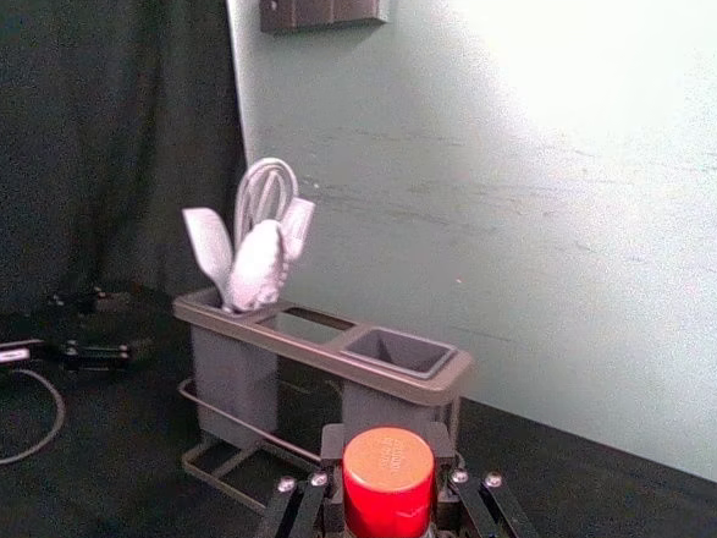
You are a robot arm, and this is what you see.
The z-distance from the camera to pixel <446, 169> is 83.1 cm.
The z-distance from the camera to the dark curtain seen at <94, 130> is 83.9 cm.
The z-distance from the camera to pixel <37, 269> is 82.6 cm.
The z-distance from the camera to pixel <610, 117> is 68.2 cm.
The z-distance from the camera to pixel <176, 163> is 95.9 cm.
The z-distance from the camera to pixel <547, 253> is 77.4 cm.
